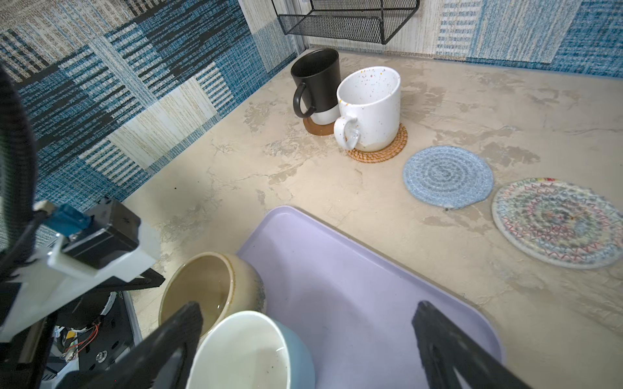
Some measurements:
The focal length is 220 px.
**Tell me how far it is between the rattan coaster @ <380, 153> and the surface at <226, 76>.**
around 21 inches

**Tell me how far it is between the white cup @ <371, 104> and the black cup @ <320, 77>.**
around 5 inches

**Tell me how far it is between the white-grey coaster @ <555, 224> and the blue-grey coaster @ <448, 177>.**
around 4 inches

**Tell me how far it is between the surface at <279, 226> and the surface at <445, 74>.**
around 17 inches

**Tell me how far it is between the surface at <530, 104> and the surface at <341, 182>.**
around 12 inches

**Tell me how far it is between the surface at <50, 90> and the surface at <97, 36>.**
around 5 inches

